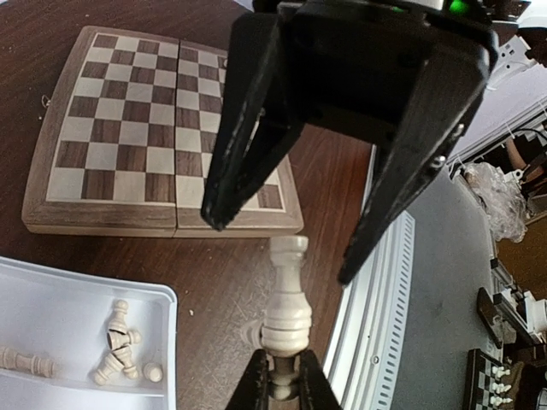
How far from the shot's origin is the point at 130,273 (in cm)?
22.9

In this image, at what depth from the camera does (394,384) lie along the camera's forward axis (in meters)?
0.321

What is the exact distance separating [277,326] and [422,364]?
40.1 cm

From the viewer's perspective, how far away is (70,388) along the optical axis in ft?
0.459

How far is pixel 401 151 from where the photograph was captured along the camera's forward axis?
2.88 inches

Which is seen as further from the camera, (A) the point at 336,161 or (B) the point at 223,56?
(A) the point at 336,161

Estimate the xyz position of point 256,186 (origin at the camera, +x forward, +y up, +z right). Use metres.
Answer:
(0.116, 0.011, -0.010)

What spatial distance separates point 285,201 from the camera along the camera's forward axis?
32.5 centimetres

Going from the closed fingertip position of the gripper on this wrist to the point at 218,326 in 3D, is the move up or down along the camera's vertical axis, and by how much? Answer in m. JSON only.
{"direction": "down", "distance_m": 0.053}

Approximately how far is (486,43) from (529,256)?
1767 millimetres

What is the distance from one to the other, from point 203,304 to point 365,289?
21.6 centimetres

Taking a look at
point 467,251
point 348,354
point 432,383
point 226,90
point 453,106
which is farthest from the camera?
point 467,251

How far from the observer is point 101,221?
0.688ft

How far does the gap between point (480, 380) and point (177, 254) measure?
551 mm

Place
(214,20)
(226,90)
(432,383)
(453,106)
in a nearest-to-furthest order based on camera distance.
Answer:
(453,106) → (226,90) → (432,383) → (214,20)

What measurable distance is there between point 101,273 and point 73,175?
91mm

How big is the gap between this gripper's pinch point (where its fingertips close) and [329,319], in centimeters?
24.3

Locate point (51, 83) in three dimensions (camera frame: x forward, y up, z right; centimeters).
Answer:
(24.6, 15.7, -27.6)

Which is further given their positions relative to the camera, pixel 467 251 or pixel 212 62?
pixel 467 251

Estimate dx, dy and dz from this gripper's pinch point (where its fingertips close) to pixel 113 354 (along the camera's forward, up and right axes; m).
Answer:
(0.090, -0.058, -0.134)

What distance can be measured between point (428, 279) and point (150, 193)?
449 mm

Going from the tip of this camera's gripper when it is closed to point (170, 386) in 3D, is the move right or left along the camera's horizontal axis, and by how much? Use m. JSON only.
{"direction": "left", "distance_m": 0.082}

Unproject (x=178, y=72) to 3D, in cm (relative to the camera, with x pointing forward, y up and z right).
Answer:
(32.0, 18.0, -13.1)

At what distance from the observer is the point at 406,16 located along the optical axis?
0.255ft

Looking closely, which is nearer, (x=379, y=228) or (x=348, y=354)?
(x=379, y=228)

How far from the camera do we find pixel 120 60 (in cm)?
28.2

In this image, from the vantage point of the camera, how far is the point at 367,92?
11.2cm
